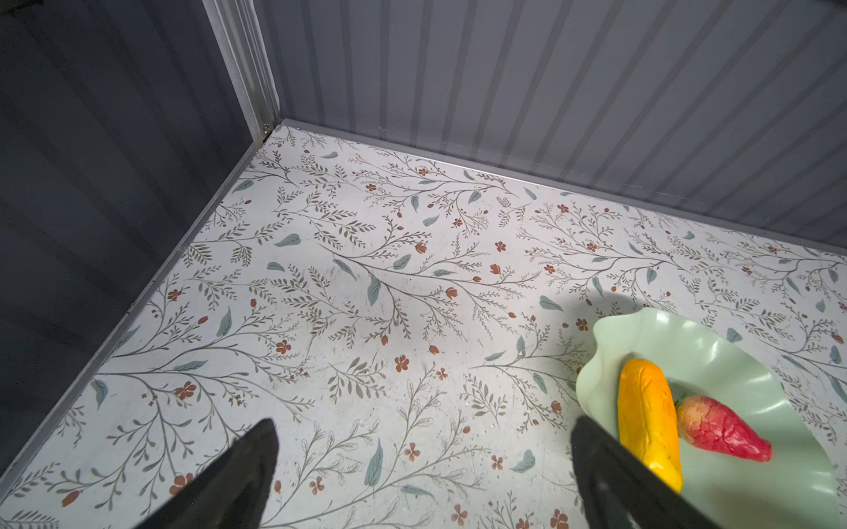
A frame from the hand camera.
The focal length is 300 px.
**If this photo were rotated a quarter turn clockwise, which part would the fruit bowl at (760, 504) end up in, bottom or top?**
Bottom

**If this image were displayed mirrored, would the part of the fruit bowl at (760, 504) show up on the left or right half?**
Left

